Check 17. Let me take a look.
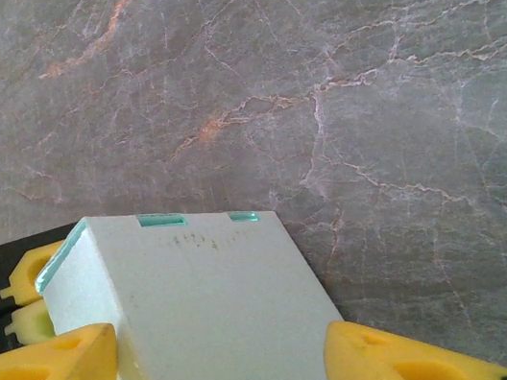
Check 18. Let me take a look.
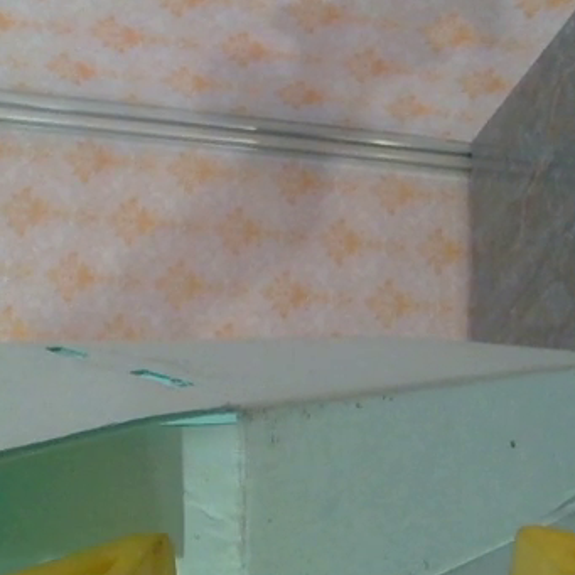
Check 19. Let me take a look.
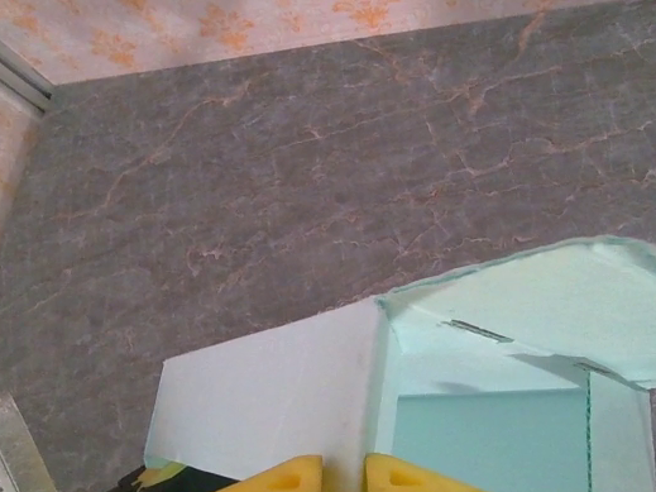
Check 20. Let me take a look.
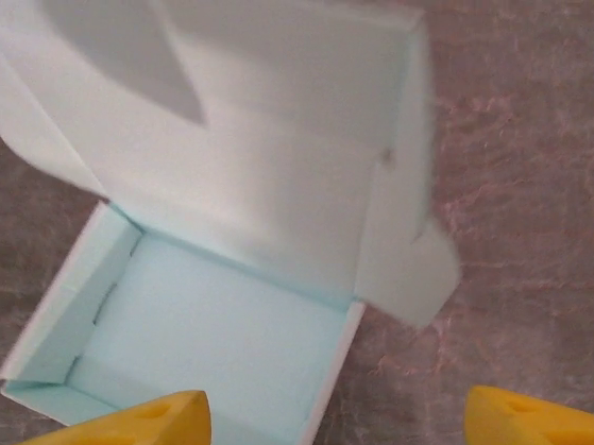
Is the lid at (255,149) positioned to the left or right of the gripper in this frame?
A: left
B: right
A: left

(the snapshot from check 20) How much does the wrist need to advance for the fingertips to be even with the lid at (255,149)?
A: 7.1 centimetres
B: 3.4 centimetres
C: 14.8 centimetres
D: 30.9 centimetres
A: 7.1 centimetres

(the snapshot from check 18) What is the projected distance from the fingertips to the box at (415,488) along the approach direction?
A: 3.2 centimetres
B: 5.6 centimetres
A: 3.2 centimetres

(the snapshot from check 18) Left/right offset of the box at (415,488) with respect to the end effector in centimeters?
Right: 1.5 centimetres.

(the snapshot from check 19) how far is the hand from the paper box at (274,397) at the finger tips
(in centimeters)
3.1 centimetres.

